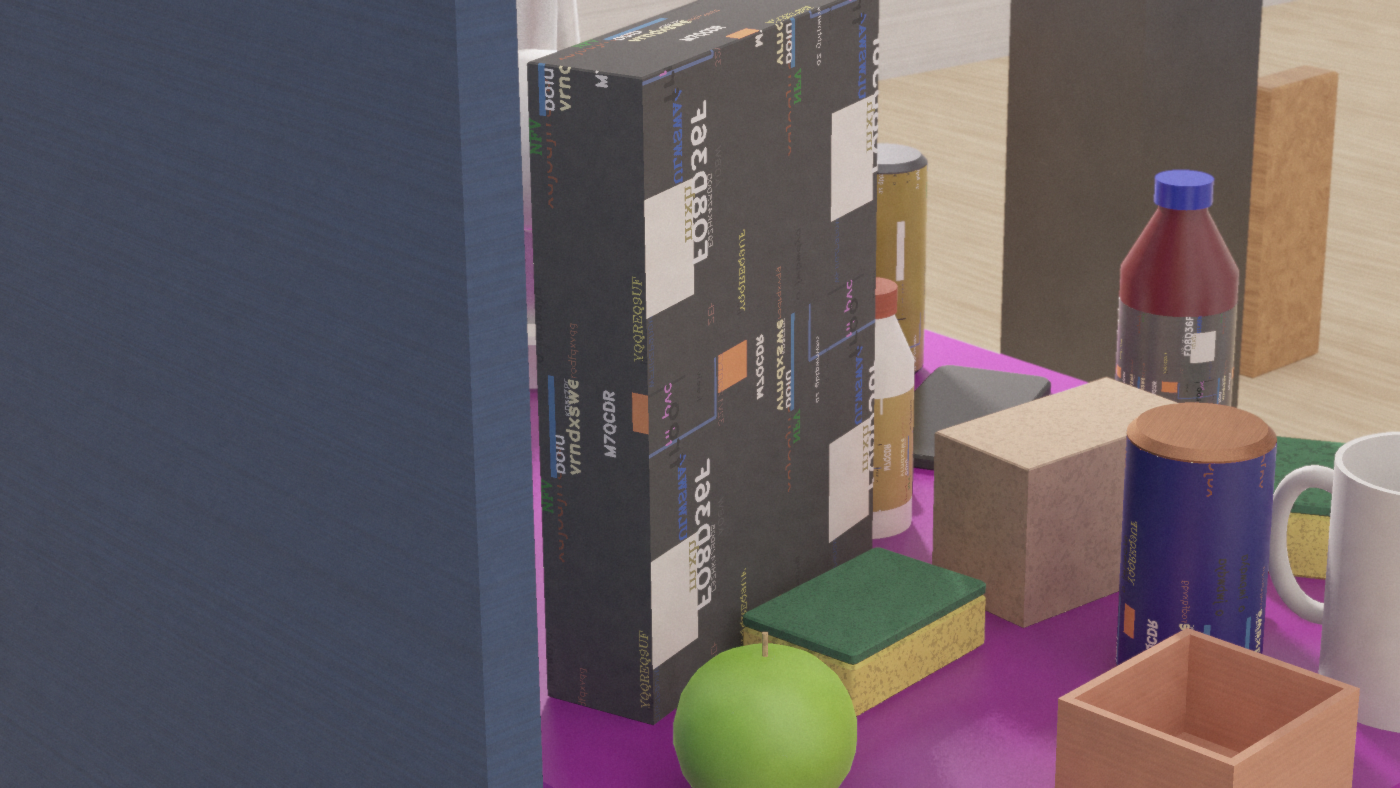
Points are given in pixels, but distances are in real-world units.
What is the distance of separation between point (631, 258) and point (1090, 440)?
28.4cm

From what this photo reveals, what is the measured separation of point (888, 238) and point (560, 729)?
18.78 inches

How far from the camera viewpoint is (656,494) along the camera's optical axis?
1185 mm

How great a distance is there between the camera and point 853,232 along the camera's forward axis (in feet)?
4.27

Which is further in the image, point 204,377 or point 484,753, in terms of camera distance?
point 204,377

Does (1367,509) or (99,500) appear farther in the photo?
(1367,509)

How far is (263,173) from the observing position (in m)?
0.80

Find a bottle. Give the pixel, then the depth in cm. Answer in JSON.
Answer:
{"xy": [1179, 299], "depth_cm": 143.0}

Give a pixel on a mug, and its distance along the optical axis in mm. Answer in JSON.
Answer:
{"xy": [1353, 571], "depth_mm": 1198}

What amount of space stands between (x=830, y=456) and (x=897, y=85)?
4.03 meters

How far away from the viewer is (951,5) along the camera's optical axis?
5.38 m

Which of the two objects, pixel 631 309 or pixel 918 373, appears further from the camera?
pixel 918 373

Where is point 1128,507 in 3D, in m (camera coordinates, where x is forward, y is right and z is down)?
(1.226, 0.191, 0.051)

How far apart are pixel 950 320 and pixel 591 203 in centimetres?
286.8

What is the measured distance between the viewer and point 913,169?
5.200 ft

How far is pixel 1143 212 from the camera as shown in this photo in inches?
106.51

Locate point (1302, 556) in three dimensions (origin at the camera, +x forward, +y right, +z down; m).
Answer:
(1.356, 0.297, 0.080)

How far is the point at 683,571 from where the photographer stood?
121.7cm

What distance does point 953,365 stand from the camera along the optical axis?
1.63 metres
